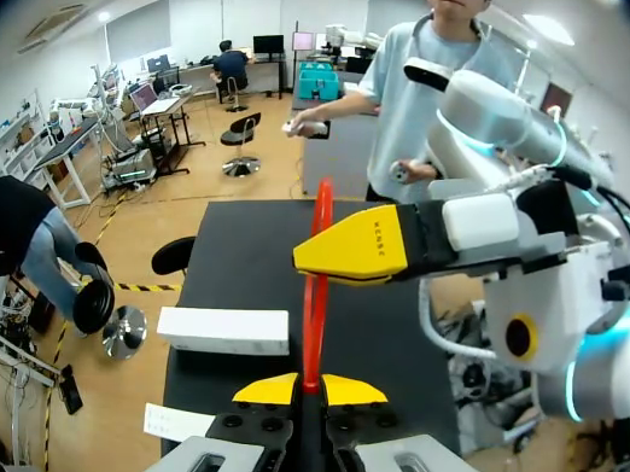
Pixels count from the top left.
Estimate depth: point <205, 423>.
a. 0.04m
b. 0.08m
c. 0.32m
d. 0.16m
Answer: c.
Estimate depth: point <167, 169>.
a. 2.34m
b. 4.28m
Answer: a.
Estimate depth: point <489, 371>.
a. 1.60m
b. 0.85m
c. 0.45m
d. 0.24m
Answer: b.
